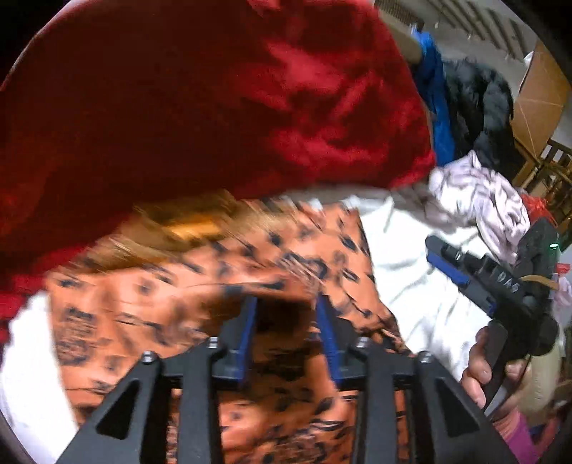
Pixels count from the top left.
Query: In this picture, how far from the camera is point x=380, y=123? Tell me briefly.
Result: Its depth is about 30.9 centimeters.
Query: Please report the distance between the lens and point x=353, y=188. Tell me briefly.
Result: About 34.9 centimeters from the camera.
Query: So how far away from us is point x=409, y=245 in this picture? Tell me briefly.
Result: Estimated at 33.5 centimeters.
Query: What's the camera depth reading for point x=105, y=252? Tell me briefly.
Result: It's 19.5 centimeters away.
Query: Point x=237, y=131 vs point x=352, y=373: how much deeper into the scene is the first? Tell me briefly.
Result: Around 19.7 centimeters deeper.
Query: In this picture, how far from the camera is point x=425, y=118? Tell me briefly.
Result: 29.6 centimeters, roughly.
